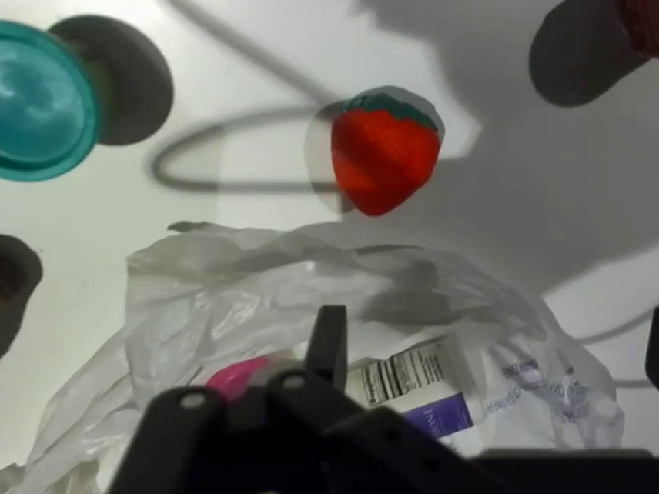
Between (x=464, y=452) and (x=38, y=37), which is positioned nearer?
(x=38, y=37)

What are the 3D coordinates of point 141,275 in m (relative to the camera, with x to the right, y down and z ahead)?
(-0.069, 0.011, 0.220)

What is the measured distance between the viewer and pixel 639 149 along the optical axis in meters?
0.27

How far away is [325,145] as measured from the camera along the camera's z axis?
261 mm

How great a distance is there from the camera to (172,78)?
245 mm

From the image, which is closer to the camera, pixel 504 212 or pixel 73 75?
pixel 73 75

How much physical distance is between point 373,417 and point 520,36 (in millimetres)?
210

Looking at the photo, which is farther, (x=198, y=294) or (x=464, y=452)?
(x=464, y=452)

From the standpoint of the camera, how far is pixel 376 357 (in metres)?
0.29

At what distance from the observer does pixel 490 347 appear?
0.29 metres

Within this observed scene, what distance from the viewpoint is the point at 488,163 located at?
0.887 feet

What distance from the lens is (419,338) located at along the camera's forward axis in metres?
0.29

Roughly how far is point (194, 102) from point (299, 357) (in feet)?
0.45

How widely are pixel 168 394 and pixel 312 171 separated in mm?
169

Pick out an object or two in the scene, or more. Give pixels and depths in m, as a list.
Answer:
- red strawberry (384, 160): 0.221 m

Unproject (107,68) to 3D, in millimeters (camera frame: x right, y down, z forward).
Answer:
(-87, -71, 236)

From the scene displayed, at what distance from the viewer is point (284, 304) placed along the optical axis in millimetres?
228

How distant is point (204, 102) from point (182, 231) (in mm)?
61
